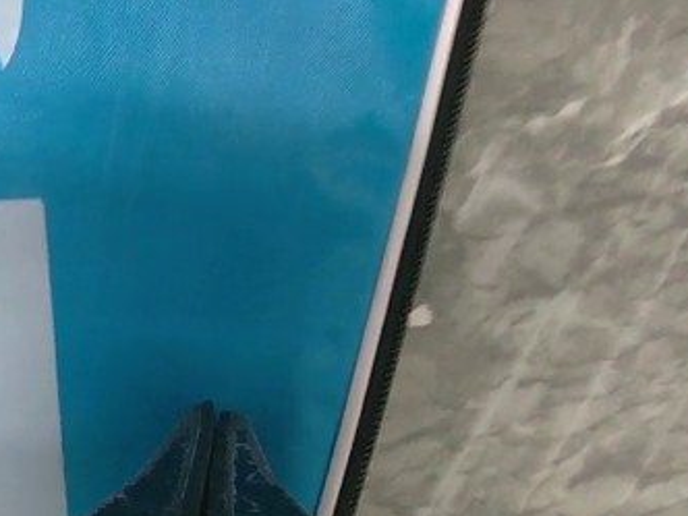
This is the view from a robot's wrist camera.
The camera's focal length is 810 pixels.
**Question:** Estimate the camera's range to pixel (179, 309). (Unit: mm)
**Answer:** 145 millimetres

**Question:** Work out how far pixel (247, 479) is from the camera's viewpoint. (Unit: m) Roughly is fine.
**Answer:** 0.10 metres

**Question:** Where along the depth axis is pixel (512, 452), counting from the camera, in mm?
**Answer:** 228 millimetres

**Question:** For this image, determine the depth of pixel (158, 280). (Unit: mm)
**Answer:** 142 millimetres

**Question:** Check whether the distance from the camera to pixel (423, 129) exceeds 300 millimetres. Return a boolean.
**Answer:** false

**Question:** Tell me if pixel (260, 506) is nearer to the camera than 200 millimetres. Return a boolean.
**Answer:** true

